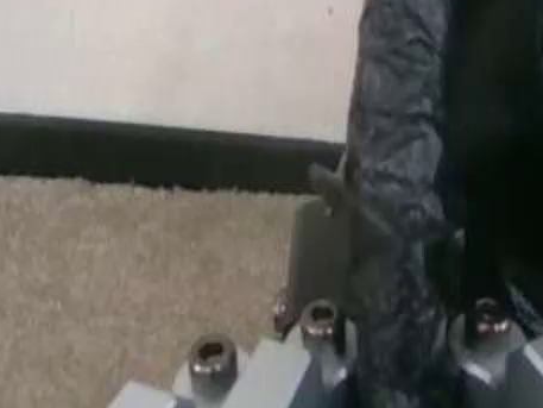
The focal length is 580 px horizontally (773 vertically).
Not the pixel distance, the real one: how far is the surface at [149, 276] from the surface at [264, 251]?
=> Around 10.8 cm
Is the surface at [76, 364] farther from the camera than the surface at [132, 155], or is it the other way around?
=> The surface at [132, 155]
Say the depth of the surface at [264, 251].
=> Around 56.5 cm
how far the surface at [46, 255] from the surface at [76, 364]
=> Around 8.7 cm
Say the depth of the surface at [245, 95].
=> Around 55.7 cm
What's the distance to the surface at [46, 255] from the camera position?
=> Around 52.4 cm
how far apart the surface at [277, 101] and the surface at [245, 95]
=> Around 3.2 cm
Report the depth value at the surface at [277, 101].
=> Around 56.4 cm
